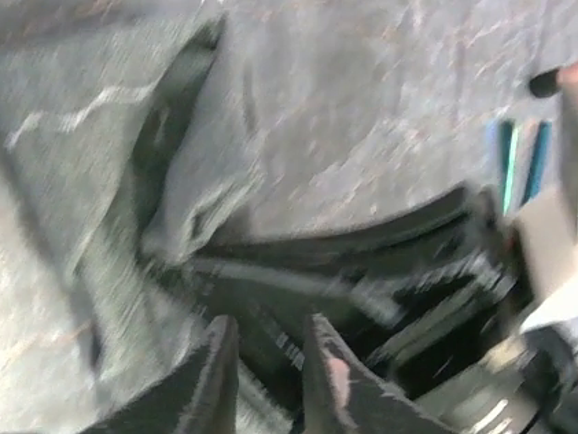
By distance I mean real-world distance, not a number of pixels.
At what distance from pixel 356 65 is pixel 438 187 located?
0.125m

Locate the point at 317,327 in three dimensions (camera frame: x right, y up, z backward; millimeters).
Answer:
(6, -24, -127)

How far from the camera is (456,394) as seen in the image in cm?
18.3

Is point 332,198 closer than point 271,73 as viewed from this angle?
No

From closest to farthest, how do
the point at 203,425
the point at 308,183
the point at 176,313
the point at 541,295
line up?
the point at 203,425 → the point at 541,295 → the point at 176,313 → the point at 308,183

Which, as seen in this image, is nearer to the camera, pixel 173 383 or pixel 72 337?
pixel 173 383

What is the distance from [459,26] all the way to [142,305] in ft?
0.870

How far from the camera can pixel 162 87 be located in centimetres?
18.7

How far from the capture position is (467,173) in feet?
1.397

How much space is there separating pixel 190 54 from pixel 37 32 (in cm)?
5.0

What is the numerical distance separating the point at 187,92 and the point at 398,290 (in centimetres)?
9.2

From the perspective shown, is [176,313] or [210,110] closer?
[210,110]

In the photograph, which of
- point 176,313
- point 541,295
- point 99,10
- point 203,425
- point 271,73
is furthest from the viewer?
point 271,73

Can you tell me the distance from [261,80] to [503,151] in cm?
26.0

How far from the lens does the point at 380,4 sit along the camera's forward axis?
1.031 ft

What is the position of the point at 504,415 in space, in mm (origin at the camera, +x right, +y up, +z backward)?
(72, -66, -195)

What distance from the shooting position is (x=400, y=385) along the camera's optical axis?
0.192 metres

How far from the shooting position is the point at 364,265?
0.196 m

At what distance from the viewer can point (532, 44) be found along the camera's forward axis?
45.7 centimetres

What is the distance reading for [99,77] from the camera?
0.176 meters

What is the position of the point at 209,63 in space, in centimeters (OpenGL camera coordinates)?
(-2.6, 4.9, -19.3)

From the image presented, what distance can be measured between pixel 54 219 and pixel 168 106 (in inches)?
2.02

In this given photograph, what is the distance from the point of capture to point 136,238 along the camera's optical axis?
0.211 metres
